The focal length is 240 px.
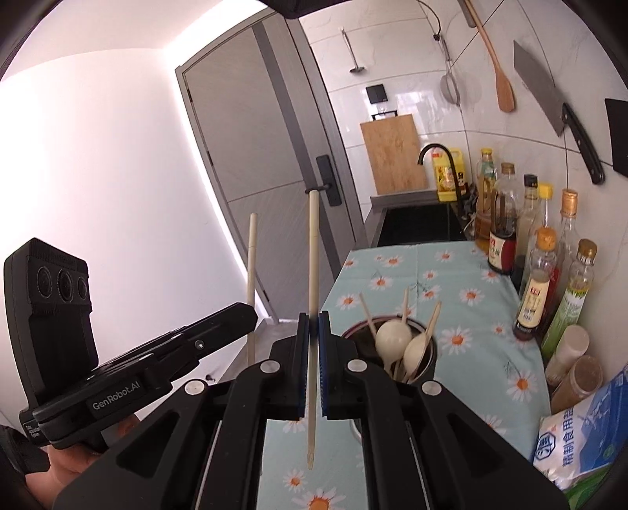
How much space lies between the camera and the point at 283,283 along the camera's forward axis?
5.652 feet

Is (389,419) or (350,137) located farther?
(350,137)

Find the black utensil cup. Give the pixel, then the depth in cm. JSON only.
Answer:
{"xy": [429, 354], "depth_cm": 19.8}

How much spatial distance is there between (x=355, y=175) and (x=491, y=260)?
82.6 cm

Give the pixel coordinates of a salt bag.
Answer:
[581, 439]

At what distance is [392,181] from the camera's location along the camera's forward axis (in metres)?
1.06

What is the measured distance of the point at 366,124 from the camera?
3.155 feet

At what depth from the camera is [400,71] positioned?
775 mm

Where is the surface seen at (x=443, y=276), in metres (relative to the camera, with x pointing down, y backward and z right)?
(0.040, -0.528, 0.323)

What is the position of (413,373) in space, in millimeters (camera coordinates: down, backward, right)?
(106, -195, 96)

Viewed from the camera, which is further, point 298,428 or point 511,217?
point 511,217

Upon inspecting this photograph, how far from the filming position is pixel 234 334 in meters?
0.13

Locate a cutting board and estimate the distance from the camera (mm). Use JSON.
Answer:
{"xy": [393, 157], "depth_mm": 999}

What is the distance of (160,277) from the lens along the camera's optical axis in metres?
1.18

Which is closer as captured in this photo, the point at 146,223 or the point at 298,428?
the point at 298,428

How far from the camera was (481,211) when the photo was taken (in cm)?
51.4

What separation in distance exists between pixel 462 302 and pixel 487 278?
0.11m

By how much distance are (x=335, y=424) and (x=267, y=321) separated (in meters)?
1.78

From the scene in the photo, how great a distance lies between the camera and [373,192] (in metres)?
1.15

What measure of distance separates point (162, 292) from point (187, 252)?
0.30 metres
